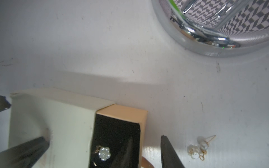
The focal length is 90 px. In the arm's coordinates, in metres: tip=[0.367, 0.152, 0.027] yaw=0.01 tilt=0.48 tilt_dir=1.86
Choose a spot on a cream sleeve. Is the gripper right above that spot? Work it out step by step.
Cream sleeve: at (50, 123)
Going straight down, the gripper lands at: (141, 140)
Gap right in the picture ~ -0.082 m
Gap up in the picture ~ 0.019 m
Picture right, in the arm's axes = (cos(yaw), sin(yaw)) = (cos(0.01), sin(0.01)) = (1.000, 0.010)
Picture up, in the arm's axes = (-sin(yaw), cos(yaw)) = (-0.010, 1.000)
Move = gap right * picture right + gap up * picture up = -0.082 * (1.000, 0.010) + 0.019 * (-0.010, 1.000) = (-0.082, 0.018) m
Goal = tip + move = (0.367, 0.152) + (-0.082, 0.018) = (0.285, 0.170) m
Distance to move = sqrt((-0.082)**2 + 0.018**2) = 0.084 m
Lined up (within 0.02 m)? 0.084 >= 0.02, so no
